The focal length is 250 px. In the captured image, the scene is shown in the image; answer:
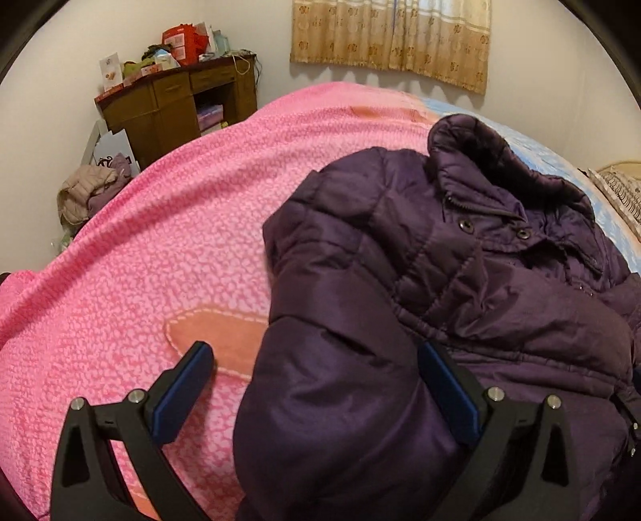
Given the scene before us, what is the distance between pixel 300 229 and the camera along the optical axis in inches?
4.74

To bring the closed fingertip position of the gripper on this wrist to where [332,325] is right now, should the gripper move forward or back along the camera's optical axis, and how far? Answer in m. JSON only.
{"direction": "back", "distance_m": 0.042}

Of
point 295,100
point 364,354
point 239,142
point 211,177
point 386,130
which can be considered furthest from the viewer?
point 295,100

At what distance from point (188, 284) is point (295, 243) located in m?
0.084

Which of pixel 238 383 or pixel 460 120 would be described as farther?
pixel 460 120

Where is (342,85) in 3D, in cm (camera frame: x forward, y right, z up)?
(70.5, 11.7, 69.1)

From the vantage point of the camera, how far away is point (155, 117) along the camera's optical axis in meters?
0.895

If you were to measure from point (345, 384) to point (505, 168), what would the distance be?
0.266 metres

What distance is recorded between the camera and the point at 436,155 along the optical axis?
173mm

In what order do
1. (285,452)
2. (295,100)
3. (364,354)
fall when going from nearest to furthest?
(285,452)
(364,354)
(295,100)

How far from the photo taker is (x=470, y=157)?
18.4 cm

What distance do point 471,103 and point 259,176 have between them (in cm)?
202.2

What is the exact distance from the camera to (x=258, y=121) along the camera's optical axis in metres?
0.318

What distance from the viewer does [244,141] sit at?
0.274 metres

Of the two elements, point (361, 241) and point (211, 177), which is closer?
point (361, 241)

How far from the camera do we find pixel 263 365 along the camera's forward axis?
0.287 ft

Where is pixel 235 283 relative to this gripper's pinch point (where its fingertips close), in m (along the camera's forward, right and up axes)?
(0.020, -0.048, 0.028)

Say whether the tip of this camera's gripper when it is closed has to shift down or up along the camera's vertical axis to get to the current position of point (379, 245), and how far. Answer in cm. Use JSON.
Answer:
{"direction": "up", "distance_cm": 4.8}

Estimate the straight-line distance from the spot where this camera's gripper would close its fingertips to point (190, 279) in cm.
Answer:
9.0

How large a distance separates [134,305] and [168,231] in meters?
0.071

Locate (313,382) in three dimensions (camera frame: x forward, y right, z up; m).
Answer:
(0.076, 0.001, -0.036)

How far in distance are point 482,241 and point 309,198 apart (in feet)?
0.423

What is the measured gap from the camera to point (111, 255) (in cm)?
16.4

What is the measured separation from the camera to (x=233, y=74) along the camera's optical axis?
1290mm

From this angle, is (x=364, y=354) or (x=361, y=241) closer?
(x=364, y=354)

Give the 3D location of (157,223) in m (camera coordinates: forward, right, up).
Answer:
(0.186, -0.137, 0.044)

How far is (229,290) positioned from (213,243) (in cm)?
4.6
